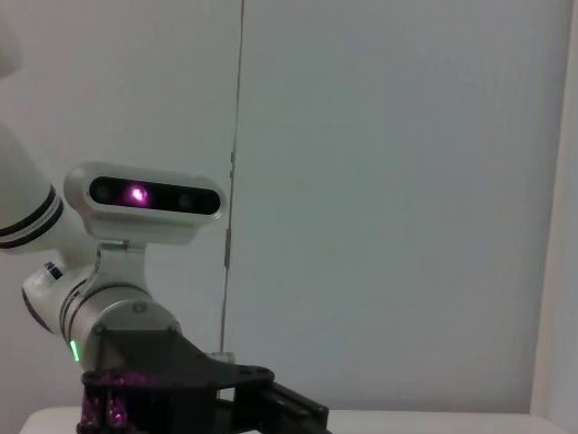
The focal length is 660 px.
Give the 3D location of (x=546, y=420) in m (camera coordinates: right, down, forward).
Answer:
(0.294, 0.232, 0.765)

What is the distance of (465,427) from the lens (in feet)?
2.358

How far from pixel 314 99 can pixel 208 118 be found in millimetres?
115

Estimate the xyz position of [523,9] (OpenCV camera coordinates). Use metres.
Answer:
(0.252, -0.223, 0.722)

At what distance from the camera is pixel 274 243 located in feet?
2.378

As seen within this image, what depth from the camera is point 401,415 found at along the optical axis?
73.4cm

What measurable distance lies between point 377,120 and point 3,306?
439mm

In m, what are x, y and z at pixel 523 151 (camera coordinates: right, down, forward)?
(0.262, -0.073, 0.748)

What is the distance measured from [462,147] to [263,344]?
0.311 meters

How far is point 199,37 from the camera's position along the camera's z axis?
0.680 m

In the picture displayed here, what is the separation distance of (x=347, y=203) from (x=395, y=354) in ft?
0.605

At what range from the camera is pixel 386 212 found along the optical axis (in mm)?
738

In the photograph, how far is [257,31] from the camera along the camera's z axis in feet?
2.254

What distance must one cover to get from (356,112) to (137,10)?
248 millimetres

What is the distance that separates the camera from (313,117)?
71.2 centimetres

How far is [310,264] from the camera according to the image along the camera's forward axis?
73.3 cm

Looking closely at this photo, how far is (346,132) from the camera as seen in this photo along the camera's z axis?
0.718 metres

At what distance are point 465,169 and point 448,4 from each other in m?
0.176
